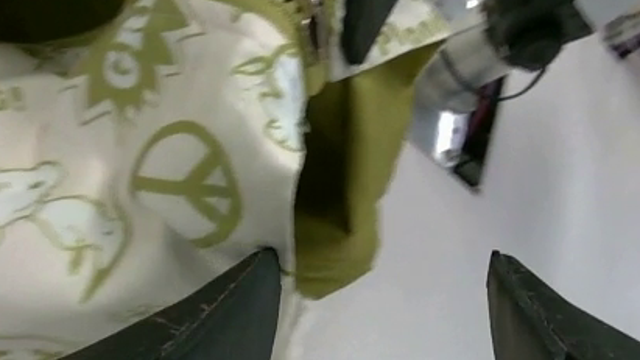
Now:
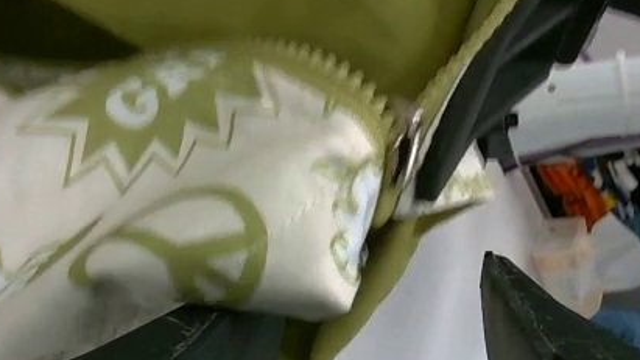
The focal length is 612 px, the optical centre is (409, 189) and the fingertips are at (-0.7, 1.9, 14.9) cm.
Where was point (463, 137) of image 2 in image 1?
out of view
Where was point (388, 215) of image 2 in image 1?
[322, 84]
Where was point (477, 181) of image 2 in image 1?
[422, 29]
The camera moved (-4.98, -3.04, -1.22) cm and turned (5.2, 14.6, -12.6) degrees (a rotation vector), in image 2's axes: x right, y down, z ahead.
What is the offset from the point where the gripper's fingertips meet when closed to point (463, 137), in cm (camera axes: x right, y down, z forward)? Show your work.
In image 1: out of view, so can't triangulate
Depth by eye ≈ 15.2 cm
Right of the camera = (x - centre x) · depth / focal length = (463 - 409) · 15.2 / 612 = 1.3 cm
Down from the camera = (y - centre y) · depth / focal length = (137 - 189) · 15.2 / 612 = -1.3 cm
From the fingertips = (right, down, depth) - fingertips = (1.3, -1.3, 15.2) - (-0.7, 1.9, 14.9) = (2.0, -3.2, 0.3) cm
Between the fingers? no
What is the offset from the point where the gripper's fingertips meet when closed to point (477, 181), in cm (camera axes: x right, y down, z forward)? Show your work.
In image 1: (422, 29)
Lens distortion: small
Corrected for the turn = (422, 29) rotated by (-5.2, -14.6, 12.6) degrees = (295, 74)
Shift in x = 295 - 477 = -182 px
Pixels from centre = 295 - 409 = -114 px
Depth = (focal length · move right - pixels from centre · move ahead) / shift = (612 · (-4.98) - (-114) · (-1.22)) / (-182) = (-3047.76 - 139.08) / (-182) = -3186.84 / (-182) = 17.5 cm
Right of the camera = (x - centre x) · depth / focal length = (477 - 409) · 17.5 / 612 = 1.9 cm
Down from the camera = (y - centre y) · depth / focal length = (181 - 189) · 17.5 / 612 = -0.2 cm
From the fingertips = (right, down, depth) - fingertips = (1.9, -0.2, 17.5) - (-0.7, 1.9, 14.9) = (2.6, -2.1, 2.6) cm
Between the fingers? no
